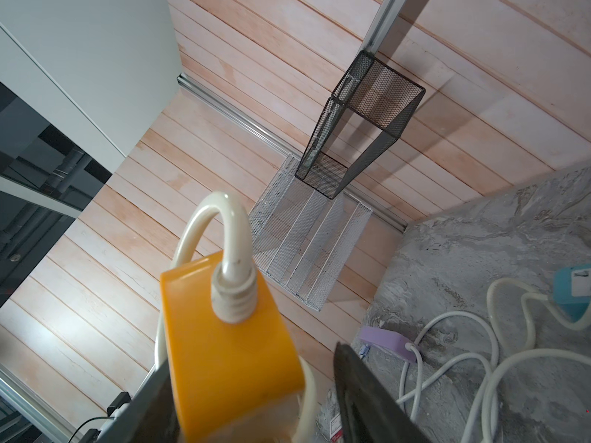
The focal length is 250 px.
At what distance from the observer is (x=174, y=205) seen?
0.805m

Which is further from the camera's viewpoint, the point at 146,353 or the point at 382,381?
the point at 146,353

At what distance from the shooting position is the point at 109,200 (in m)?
0.765

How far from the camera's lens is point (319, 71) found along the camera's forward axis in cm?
60.2

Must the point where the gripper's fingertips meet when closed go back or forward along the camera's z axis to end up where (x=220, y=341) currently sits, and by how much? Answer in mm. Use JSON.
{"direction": "back", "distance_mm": 27}

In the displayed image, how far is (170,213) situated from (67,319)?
41.9cm

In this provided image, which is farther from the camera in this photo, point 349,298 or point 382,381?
point 349,298

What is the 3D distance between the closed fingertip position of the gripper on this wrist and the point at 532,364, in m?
0.406

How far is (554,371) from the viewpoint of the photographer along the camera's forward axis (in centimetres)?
32.4

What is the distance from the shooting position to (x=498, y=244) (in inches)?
19.45

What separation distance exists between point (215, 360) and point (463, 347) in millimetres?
495

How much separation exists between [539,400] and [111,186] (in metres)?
1.057

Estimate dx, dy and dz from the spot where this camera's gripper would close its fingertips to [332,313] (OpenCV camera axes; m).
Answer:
(0.126, 0.230, 0.739)

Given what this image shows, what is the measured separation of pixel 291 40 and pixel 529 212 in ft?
1.842

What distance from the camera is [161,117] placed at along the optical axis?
86.3 centimetres

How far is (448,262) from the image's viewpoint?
583 mm

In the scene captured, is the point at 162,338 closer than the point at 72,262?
Yes

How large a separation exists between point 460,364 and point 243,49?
0.801 meters

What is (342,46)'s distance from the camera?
525 mm

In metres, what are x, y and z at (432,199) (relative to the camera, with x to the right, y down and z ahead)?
(0.376, -0.058, 0.748)

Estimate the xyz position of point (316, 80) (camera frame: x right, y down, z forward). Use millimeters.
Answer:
(48, -329, 627)

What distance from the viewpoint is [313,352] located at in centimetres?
79.9

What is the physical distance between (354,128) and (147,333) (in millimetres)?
825

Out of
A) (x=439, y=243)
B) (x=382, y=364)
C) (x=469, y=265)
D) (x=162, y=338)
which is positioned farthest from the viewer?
(x=439, y=243)

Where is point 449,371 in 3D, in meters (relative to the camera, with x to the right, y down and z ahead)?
(0.242, 0.224, 0.435)

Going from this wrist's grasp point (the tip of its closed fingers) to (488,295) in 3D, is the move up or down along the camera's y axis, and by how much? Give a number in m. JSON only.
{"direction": "down", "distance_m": 0.050}

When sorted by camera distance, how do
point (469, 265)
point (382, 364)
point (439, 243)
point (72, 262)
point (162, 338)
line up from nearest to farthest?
point (162, 338)
point (469, 265)
point (382, 364)
point (439, 243)
point (72, 262)
